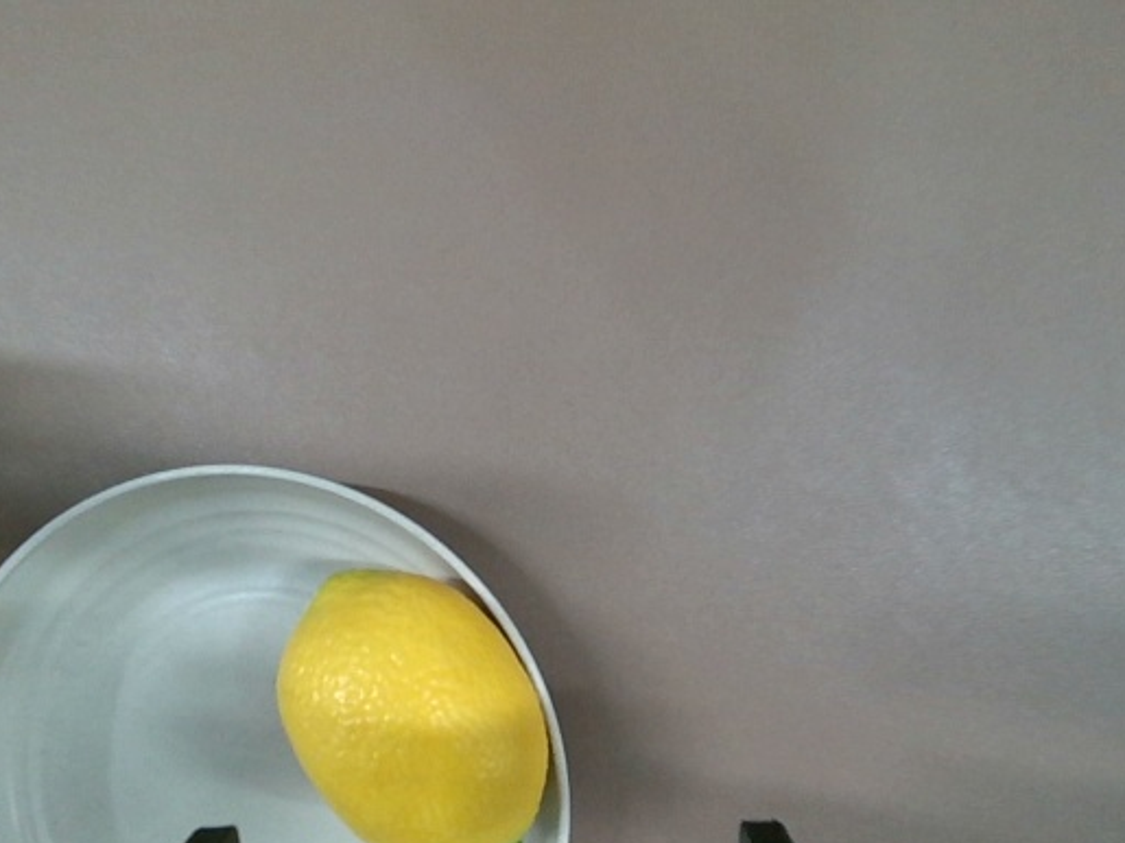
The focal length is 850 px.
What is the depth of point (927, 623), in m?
0.25
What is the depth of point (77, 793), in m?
0.27
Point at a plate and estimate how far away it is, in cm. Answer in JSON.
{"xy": [64, 721], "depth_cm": 26.6}
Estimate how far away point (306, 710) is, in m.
0.21
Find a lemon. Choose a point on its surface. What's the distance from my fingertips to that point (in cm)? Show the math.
Where the fingertips would meet: at (493, 835), depth ≈ 16.4 cm
Lemon: at (416, 717), depth ≈ 20.9 cm
Forward = object depth − fingertip depth = 20.9 − 16.4 = 4.5 cm
Right of the fingertips ≈ -2.2 cm
Down from the fingertips ≈ -1.3 cm
Total distance = √(forward² + right² + down²) = √(4.5² + (-2.2)² + (-1.3)²) = 5.2 cm
